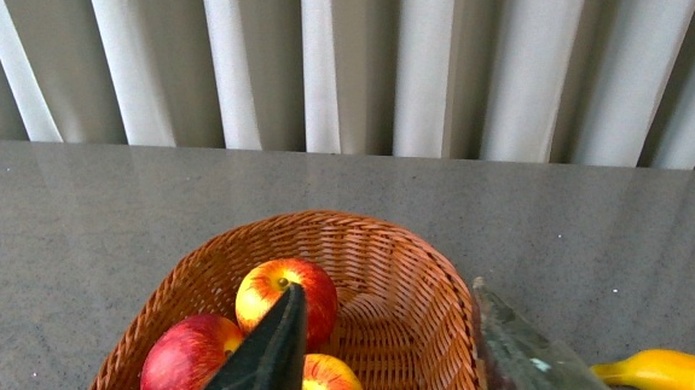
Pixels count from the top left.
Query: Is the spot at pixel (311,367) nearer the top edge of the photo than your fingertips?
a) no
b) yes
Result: a
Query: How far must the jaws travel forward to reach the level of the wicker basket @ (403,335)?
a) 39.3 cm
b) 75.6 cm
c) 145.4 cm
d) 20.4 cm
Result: d
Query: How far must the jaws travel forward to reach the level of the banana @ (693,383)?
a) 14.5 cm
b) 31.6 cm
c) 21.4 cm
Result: a
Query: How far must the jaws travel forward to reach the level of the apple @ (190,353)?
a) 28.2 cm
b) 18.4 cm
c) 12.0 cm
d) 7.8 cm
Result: c
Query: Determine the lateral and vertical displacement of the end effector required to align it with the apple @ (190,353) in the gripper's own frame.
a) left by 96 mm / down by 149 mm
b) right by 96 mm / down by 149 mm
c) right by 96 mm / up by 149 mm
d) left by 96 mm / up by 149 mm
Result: a
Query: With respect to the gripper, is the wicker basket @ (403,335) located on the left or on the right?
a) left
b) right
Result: b
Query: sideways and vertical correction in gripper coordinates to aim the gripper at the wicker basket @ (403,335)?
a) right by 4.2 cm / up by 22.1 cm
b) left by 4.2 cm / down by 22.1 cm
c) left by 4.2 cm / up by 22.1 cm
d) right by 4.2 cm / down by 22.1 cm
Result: d
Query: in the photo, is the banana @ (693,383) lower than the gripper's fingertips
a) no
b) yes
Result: b
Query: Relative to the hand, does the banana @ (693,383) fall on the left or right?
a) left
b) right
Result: b
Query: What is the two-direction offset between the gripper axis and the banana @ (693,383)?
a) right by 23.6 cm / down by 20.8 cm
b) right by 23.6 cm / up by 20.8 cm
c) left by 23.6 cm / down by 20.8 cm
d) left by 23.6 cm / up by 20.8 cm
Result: a
